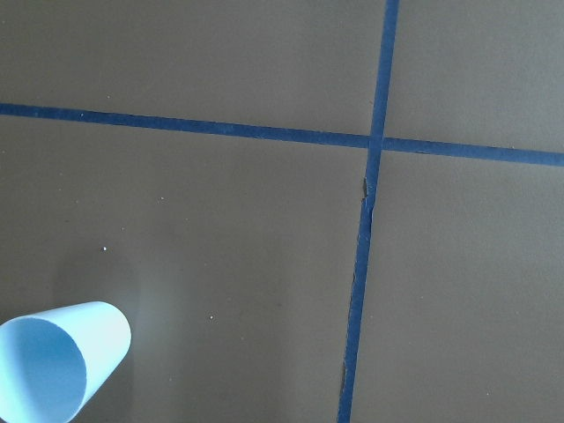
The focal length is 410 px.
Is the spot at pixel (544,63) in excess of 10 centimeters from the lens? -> yes
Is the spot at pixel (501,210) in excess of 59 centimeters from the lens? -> no
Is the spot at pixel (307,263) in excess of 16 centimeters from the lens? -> yes
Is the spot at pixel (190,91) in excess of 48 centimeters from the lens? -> no
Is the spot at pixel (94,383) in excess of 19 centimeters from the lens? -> yes
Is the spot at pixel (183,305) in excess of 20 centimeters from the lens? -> yes
